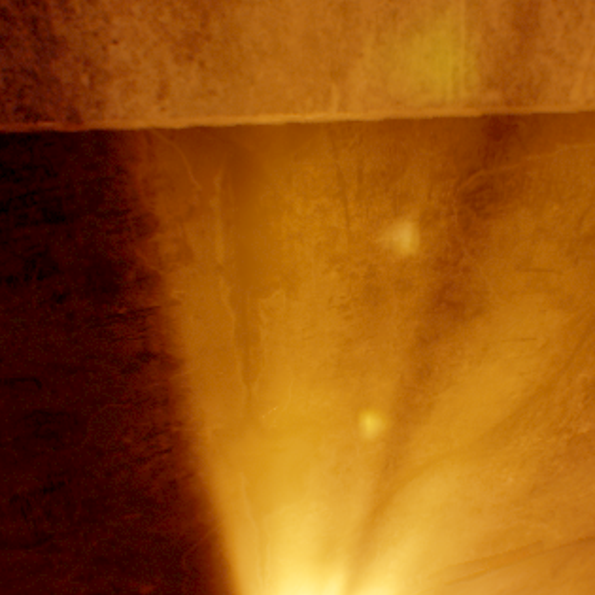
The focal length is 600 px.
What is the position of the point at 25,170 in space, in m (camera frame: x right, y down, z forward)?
(-0.41, -0.19, 1.02)

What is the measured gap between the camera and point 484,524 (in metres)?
2.19

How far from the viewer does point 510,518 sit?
7.28ft

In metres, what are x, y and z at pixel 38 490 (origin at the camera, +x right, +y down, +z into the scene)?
(-0.58, 0.45, 1.47)

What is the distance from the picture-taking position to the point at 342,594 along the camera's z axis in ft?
7.17

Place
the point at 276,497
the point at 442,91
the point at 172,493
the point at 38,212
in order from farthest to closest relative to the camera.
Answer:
the point at 276,497 > the point at 172,493 > the point at 38,212 > the point at 442,91

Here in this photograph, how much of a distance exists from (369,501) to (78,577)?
887 millimetres

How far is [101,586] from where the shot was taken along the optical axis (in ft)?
6.20

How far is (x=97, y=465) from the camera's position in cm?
146

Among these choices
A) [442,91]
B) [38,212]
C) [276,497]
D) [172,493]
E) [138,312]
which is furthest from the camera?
[276,497]

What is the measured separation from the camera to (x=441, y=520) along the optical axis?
207cm

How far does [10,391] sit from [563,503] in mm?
1911

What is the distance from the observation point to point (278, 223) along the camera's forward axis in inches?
47.1

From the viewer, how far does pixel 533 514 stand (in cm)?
223

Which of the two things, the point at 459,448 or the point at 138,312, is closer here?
the point at 138,312

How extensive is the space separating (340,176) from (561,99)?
1.48ft

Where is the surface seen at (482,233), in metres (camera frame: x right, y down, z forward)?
(0.40, -0.13, 1.25)

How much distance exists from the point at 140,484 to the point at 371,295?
75 centimetres

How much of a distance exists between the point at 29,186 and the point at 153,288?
27 cm

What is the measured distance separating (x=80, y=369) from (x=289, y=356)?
0.43 metres

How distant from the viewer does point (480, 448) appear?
176cm

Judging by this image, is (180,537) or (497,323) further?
(180,537)

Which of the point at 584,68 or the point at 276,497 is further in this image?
the point at 276,497
